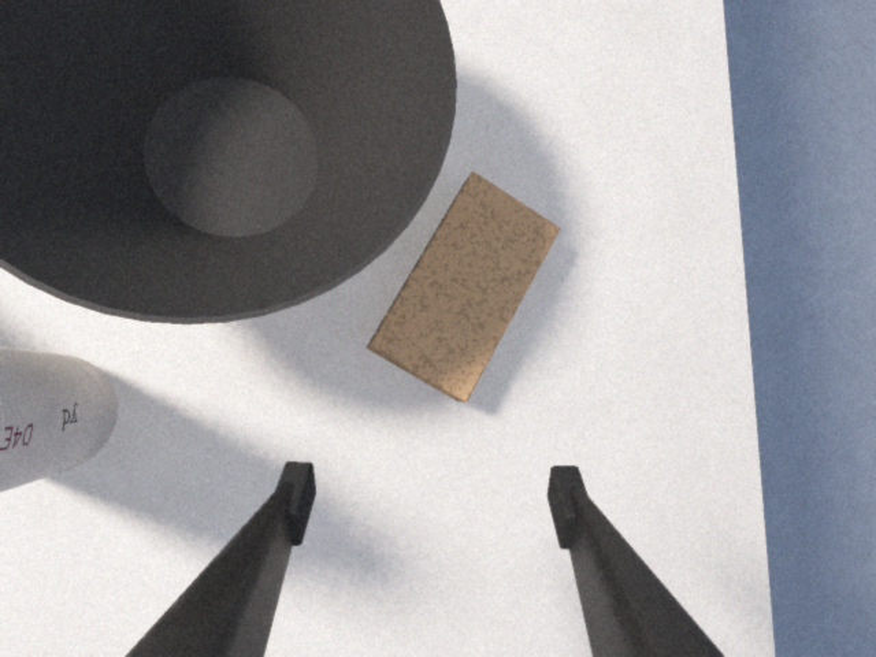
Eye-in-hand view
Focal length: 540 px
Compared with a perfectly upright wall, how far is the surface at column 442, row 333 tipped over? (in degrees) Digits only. 90
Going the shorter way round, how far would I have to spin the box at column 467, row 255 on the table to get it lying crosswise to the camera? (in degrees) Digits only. 60
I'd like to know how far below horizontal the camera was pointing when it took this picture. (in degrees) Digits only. 77
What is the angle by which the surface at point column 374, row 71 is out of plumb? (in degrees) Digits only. 31
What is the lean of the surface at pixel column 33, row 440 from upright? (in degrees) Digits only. 0
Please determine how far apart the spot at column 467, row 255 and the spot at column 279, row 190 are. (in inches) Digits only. 3.6
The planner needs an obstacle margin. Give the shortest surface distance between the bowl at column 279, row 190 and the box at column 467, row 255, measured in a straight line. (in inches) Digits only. 1.5
